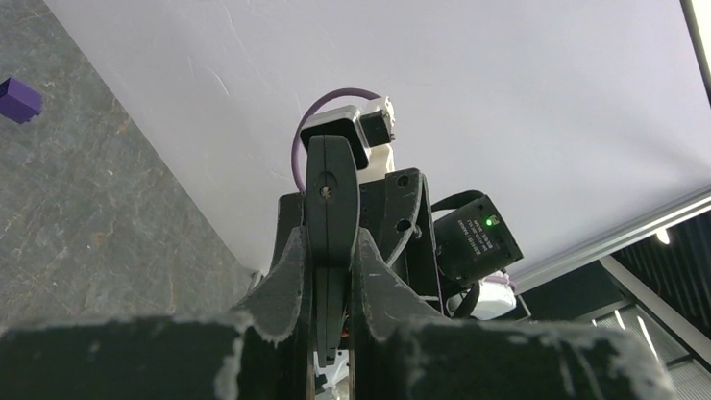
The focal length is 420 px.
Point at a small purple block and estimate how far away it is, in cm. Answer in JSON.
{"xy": [13, 99], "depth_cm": 48.4}
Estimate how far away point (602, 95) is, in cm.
76.2
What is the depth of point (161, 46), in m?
0.737
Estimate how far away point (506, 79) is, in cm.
75.5
